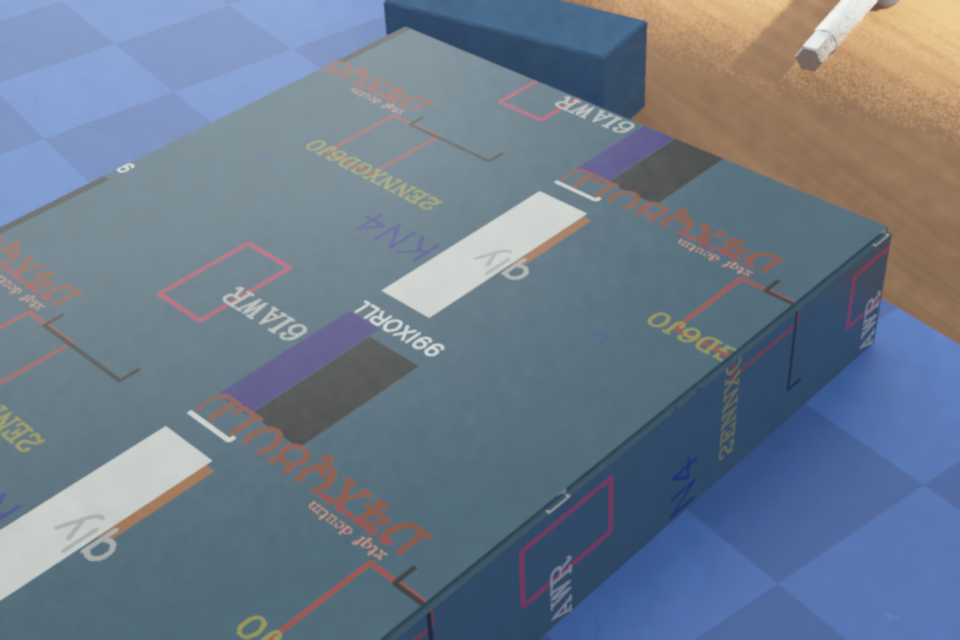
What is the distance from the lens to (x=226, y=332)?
24.8 cm

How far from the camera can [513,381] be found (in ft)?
0.77

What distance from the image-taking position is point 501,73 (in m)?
0.32

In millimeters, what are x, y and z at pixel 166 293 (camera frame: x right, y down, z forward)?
(-57, -5, 258)

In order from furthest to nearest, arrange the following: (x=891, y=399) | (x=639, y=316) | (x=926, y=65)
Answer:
(x=926, y=65)
(x=891, y=399)
(x=639, y=316)

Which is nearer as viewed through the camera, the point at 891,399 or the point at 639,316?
the point at 639,316

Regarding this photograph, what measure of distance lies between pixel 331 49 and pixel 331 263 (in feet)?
0.46

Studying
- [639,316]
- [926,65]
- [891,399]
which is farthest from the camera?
[926,65]

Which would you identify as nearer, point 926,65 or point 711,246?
point 711,246

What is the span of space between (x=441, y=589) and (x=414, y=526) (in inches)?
0.51

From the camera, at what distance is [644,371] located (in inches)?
9.25

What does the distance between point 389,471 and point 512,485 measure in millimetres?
19

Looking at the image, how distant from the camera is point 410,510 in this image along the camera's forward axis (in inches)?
8.36

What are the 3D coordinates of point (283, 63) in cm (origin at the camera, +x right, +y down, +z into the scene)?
(-5.3, -6.9, 38.3)

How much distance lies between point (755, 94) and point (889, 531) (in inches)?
6.10

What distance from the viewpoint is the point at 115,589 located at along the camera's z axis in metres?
0.20

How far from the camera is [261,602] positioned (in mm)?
200

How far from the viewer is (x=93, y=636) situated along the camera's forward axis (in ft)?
0.64

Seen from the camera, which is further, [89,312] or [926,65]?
[926,65]

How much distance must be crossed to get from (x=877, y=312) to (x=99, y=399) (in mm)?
146

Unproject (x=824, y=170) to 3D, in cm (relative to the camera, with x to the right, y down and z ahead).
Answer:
(8.1, -3.5, 33.6)

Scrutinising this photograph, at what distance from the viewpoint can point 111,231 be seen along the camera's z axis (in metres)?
0.27

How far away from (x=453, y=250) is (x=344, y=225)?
0.02 metres
